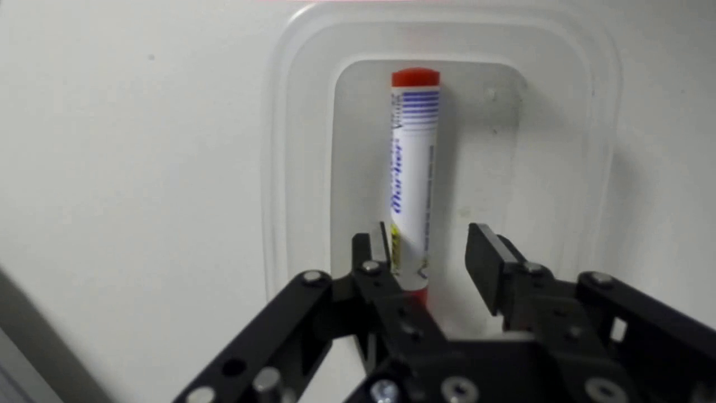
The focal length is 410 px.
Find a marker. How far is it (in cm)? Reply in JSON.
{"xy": [416, 81], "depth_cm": 15.7}
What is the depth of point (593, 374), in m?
0.08
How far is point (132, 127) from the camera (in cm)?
20.9
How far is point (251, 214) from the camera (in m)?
0.22
